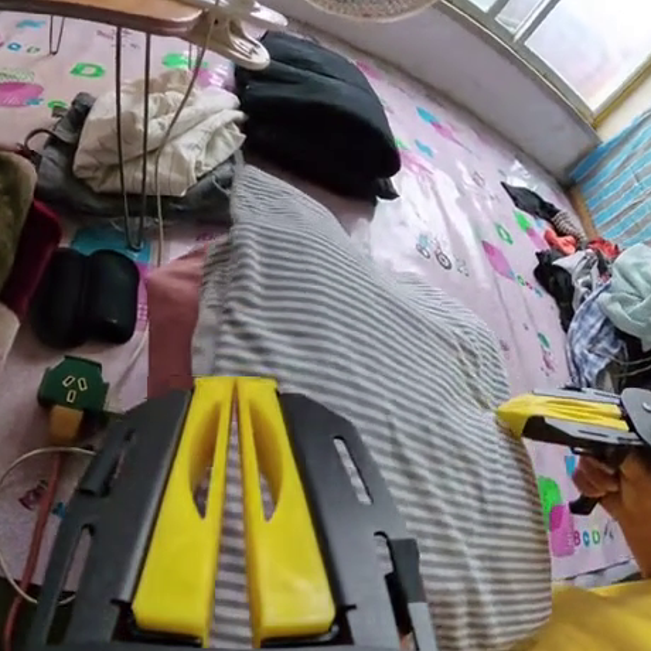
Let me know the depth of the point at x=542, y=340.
124.0 centimeters.
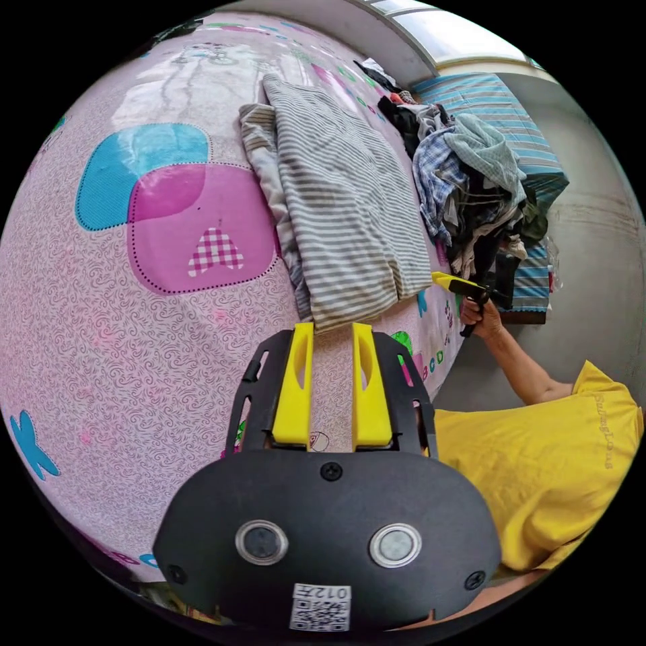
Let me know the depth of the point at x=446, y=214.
50.6 centimeters.
